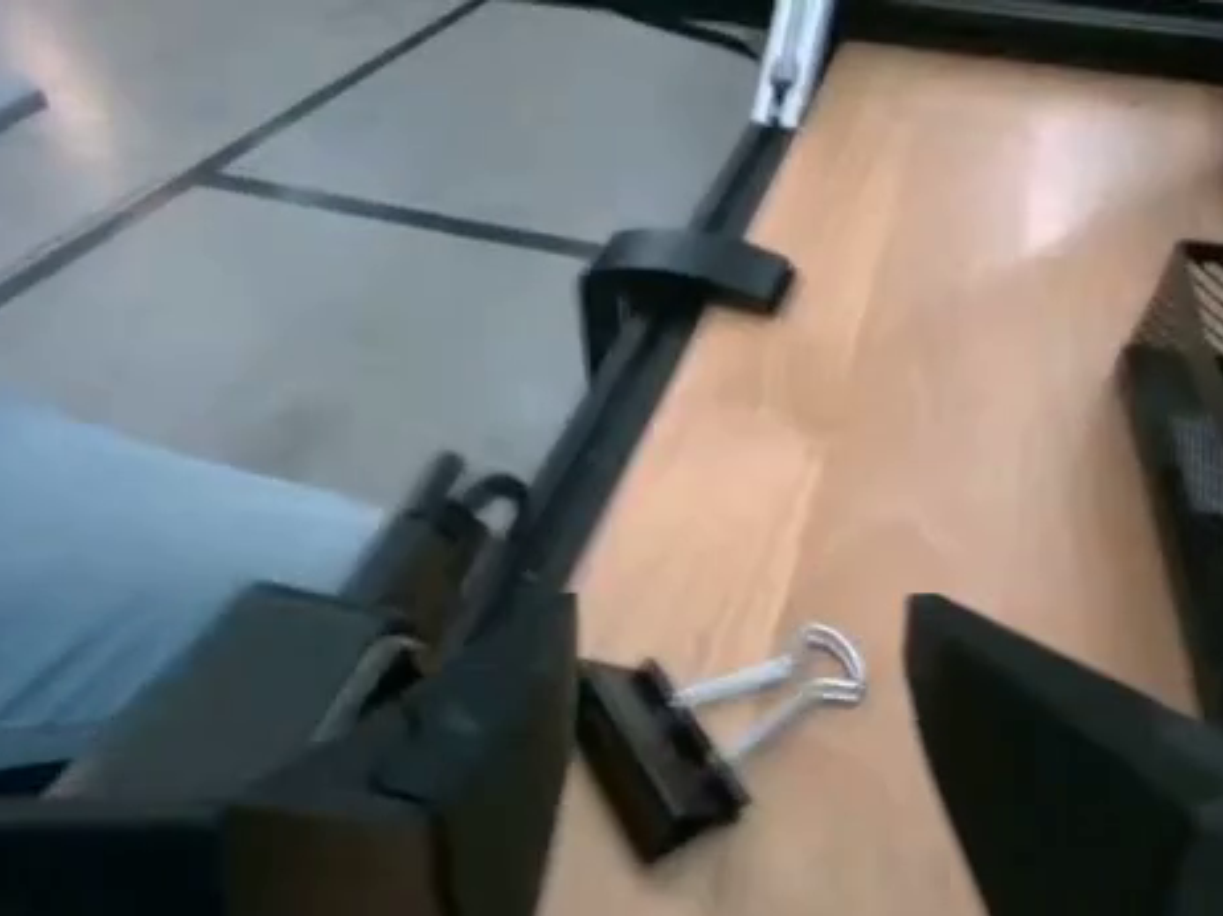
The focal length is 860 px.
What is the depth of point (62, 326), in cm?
163.1
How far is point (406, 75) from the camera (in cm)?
249.6
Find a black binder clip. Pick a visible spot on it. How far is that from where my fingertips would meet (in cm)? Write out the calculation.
Where the fingertips would meet: pixel (741, 626), depth ≈ 10.9 cm
Black binder clip: pixel (673, 790), depth ≈ 14.7 cm
Forward = object depth - fingertip depth = 14.7 - 10.9 = 3.8 cm
Right of the fingertips ≈ -0.8 cm
Down from the fingertips ≈ 3.5 cm
Distance = √(forward² + right² + down²) = √(3.8² + (-0.8)² + 3.5²) = 5.2 cm
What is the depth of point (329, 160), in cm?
212.1
